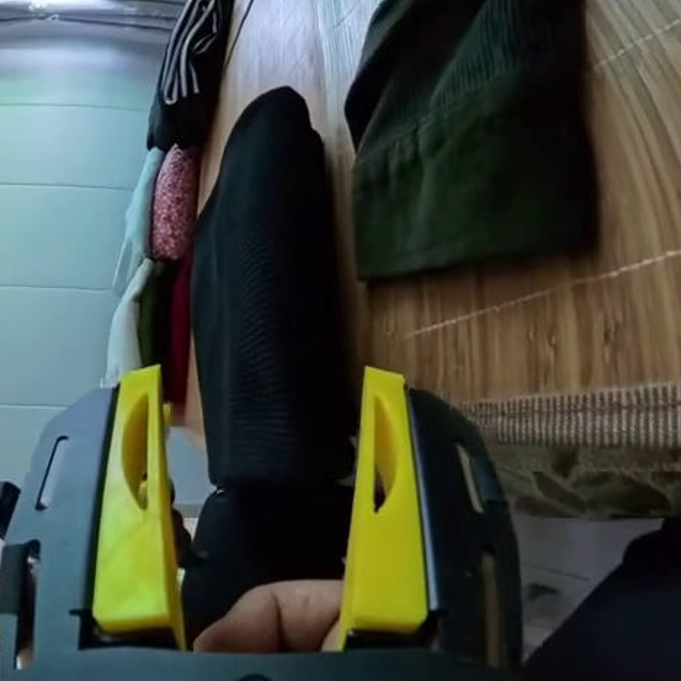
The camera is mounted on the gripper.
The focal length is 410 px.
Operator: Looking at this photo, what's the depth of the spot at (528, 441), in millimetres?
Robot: 181 millimetres.
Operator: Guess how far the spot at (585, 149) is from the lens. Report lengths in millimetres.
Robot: 152 millimetres.
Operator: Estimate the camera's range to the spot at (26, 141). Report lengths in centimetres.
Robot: 203.6 centimetres.
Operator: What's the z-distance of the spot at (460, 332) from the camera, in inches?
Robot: 8.7 inches.
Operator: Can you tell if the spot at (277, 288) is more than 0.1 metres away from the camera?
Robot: Yes.
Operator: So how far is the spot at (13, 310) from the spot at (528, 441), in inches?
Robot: 102.8 inches.
